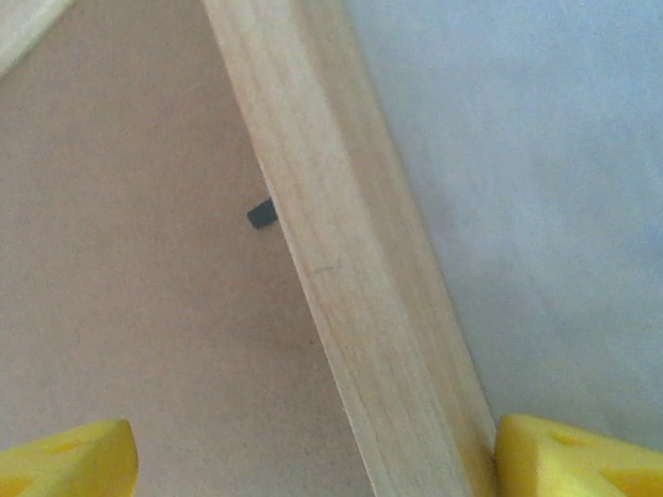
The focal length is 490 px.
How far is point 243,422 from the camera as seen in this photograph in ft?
0.430

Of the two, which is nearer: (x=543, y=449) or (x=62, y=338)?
(x=543, y=449)

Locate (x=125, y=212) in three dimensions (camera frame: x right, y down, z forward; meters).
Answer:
(-0.063, -0.011, 0.145)

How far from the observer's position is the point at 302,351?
12.1cm

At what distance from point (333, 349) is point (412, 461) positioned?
1.01 inches

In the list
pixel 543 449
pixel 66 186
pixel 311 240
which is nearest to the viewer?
pixel 543 449

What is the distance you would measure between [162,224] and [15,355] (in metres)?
0.094

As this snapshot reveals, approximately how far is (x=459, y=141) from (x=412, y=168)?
0.011 meters

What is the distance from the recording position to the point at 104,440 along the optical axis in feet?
0.259

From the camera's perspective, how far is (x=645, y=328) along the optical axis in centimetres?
8.9

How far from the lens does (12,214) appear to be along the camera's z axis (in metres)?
0.170

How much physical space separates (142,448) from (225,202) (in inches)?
3.35

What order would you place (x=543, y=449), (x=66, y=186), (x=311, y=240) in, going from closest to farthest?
1. (x=543, y=449)
2. (x=311, y=240)
3. (x=66, y=186)

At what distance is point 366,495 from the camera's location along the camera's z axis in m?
0.116

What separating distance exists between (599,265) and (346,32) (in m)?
0.069

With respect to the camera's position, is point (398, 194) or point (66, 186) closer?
point (398, 194)

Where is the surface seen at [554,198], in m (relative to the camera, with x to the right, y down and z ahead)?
(0.042, -0.009, 0.094)

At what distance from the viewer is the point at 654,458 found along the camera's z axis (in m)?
0.074

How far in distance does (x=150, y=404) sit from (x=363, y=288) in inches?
3.60

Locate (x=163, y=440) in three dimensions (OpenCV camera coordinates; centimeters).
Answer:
(-5.2, 5.9, 14.5)

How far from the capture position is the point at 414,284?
0.313 ft

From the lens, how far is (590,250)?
0.092m

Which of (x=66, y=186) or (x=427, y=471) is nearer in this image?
(x=427, y=471)
